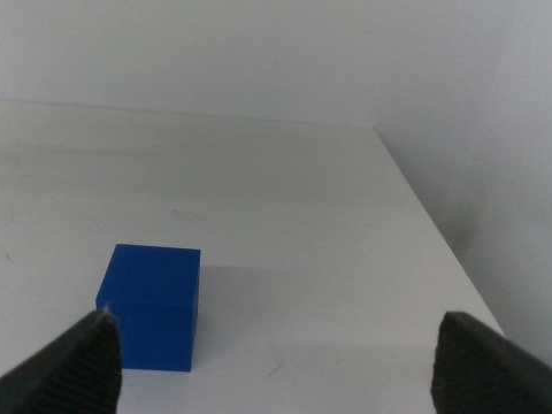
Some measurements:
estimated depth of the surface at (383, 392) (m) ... 0.299
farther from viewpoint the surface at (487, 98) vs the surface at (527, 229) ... surface at (487, 98)
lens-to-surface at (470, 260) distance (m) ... 0.691
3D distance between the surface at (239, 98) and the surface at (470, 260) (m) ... 0.363
